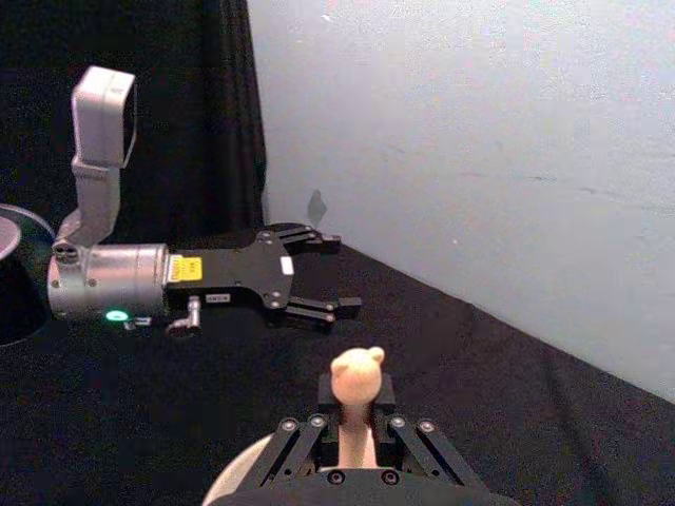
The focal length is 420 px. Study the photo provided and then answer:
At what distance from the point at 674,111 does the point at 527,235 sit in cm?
17.3

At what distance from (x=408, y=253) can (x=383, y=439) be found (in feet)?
1.70

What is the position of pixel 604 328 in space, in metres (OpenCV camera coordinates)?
(0.276, 0.077, 0.421)

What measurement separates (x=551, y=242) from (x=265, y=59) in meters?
0.68

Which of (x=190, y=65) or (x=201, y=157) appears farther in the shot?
(x=201, y=157)

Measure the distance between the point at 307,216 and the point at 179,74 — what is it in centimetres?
39.5

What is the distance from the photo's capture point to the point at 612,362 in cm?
42.3

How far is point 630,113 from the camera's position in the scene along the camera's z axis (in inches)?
14.22

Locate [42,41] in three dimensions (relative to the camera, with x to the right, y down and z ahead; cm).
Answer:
(-50.9, -36.9, 71.7)

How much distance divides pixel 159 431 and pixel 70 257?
0.16 m

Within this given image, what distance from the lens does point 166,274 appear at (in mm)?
314

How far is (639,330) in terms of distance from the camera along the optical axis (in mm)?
395

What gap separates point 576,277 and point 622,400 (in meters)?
0.12

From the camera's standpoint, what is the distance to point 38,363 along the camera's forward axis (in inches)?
16.46

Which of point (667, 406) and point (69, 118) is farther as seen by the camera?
point (69, 118)

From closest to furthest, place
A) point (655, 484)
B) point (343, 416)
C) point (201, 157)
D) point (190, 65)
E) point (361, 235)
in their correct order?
point (343, 416) → point (655, 484) → point (361, 235) → point (190, 65) → point (201, 157)

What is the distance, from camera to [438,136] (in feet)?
1.77

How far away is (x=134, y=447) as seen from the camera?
12.76 inches

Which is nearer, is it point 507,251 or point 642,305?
point 642,305

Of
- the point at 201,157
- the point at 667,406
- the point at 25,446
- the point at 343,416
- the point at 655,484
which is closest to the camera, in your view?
the point at 343,416

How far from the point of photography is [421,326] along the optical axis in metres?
0.50

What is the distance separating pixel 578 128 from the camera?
0.40m

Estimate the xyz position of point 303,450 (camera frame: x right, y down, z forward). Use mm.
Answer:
(-9, 57, 118)
